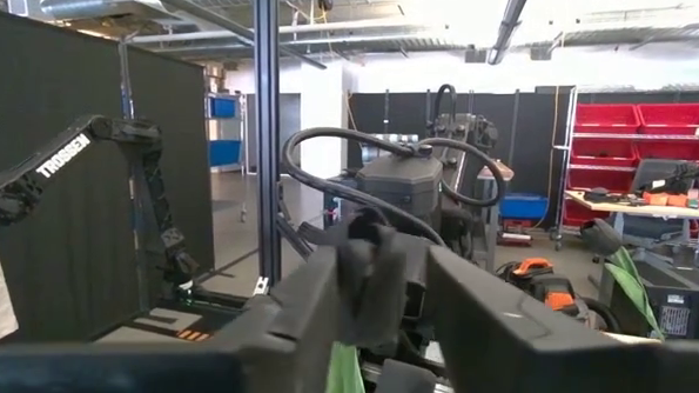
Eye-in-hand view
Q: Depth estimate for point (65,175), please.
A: Around 192 cm
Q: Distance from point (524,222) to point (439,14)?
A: Around 257 cm
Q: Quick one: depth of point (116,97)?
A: Around 215 cm
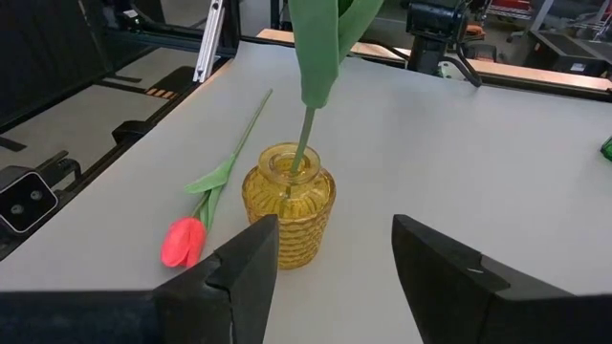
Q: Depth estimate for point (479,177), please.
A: Around 37 cm
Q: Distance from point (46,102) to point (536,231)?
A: Around 244 cm
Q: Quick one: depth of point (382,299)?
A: Around 25 cm
